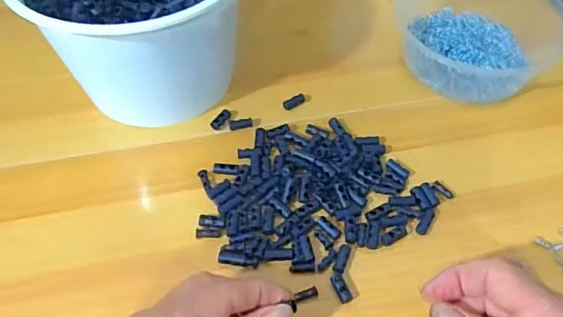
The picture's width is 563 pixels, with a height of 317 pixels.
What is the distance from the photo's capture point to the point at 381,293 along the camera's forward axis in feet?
1.029

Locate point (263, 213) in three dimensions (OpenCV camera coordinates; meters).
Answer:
(-0.012, 0.037, 0.343)

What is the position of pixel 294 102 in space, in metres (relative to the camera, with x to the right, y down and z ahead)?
(0.011, -0.045, 0.403)

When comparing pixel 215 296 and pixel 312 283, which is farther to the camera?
pixel 312 283

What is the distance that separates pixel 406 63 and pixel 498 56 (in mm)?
80

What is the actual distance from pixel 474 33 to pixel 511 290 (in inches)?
10.31

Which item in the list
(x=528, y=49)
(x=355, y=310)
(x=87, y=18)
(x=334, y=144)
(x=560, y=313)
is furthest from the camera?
(x=528, y=49)

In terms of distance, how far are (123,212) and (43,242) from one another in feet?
0.192

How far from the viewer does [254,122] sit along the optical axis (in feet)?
1.290

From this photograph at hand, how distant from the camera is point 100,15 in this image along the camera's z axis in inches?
13.76

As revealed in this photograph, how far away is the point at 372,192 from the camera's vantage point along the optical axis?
354 mm

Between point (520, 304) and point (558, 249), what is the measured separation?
102 mm

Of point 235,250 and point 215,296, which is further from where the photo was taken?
point 235,250

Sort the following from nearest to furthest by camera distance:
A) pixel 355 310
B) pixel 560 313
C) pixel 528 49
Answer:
pixel 560 313
pixel 355 310
pixel 528 49

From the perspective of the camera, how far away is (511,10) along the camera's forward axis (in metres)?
0.472

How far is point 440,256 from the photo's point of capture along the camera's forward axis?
1.076ft

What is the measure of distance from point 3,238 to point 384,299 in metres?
0.250

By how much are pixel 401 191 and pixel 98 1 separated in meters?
0.250

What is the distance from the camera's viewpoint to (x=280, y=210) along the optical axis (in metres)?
0.343

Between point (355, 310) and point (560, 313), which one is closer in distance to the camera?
point (560, 313)

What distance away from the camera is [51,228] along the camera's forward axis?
35.8 cm

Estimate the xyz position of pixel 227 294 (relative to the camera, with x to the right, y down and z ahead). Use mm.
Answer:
(-28, 70, 261)

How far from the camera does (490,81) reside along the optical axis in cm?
39.7
